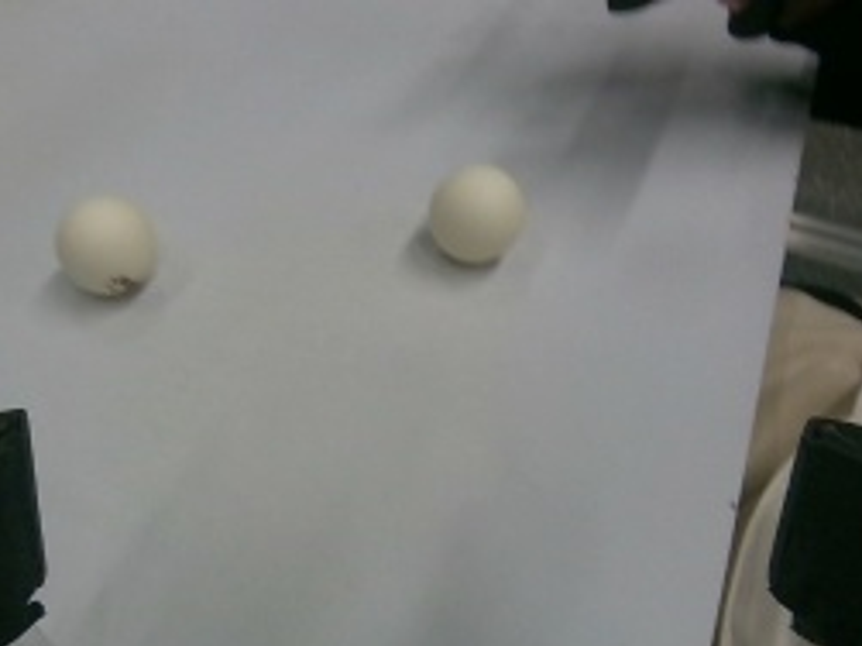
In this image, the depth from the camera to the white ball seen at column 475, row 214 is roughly 30.2 cm.
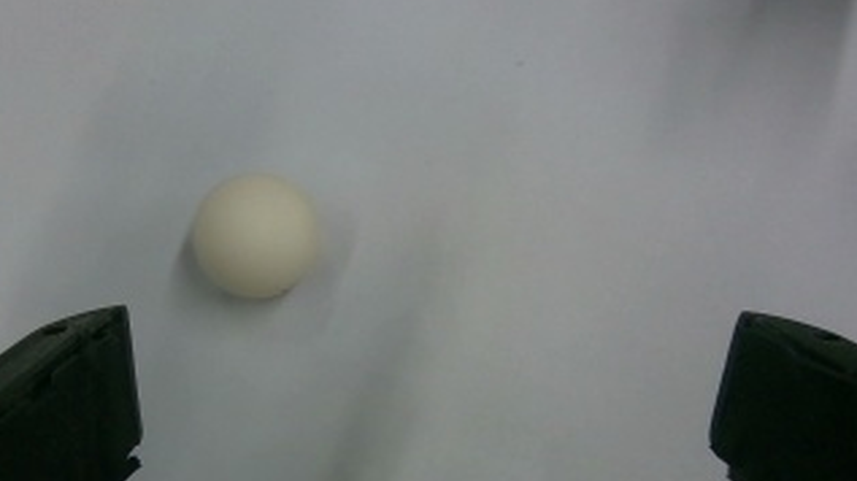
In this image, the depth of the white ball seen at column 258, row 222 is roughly 17.3 cm.
